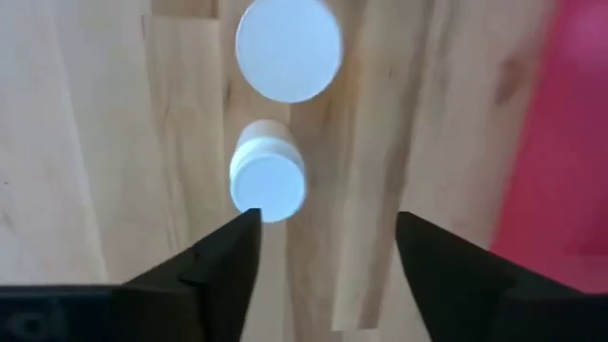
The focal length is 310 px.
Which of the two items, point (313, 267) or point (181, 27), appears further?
point (313, 267)

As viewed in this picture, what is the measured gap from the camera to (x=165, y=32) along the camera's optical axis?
0.591 feet

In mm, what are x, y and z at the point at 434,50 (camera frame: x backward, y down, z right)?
(-201, -81, 84)

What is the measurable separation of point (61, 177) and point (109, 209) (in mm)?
36

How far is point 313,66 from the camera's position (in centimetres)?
13.2

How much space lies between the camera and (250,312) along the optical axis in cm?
25.8

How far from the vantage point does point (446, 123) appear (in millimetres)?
219

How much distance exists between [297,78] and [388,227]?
0.15m

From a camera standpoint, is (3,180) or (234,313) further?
(3,180)

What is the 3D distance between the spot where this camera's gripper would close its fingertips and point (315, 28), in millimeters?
82

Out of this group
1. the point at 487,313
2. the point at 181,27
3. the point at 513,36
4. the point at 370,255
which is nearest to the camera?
the point at 487,313

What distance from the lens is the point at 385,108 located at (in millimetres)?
211

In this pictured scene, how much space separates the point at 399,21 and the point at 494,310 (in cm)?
18.2

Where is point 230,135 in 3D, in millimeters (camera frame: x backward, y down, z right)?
(-205, -26, -51)

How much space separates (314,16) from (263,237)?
0.530ft

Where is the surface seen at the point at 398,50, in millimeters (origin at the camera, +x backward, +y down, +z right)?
(-199, -80, 60)

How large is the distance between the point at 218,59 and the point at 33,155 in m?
0.13

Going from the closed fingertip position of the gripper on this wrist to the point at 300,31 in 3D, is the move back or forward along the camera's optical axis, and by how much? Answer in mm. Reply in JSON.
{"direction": "forward", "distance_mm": 18}

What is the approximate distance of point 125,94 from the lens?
0.621ft

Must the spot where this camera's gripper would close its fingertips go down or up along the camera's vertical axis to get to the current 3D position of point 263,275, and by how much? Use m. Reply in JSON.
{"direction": "down", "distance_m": 0.062}

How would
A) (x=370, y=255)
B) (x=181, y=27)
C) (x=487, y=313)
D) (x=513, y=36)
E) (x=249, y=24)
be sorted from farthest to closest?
(x=370, y=255), (x=513, y=36), (x=181, y=27), (x=249, y=24), (x=487, y=313)

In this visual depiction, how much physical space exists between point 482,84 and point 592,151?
75mm

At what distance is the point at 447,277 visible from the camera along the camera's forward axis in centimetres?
7.5

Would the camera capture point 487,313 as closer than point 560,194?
Yes

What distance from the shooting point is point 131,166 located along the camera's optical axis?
20.5 centimetres

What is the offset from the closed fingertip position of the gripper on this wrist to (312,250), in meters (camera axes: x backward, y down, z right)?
(-0.134, 0.041, -0.006)

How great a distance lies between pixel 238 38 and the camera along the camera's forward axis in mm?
126
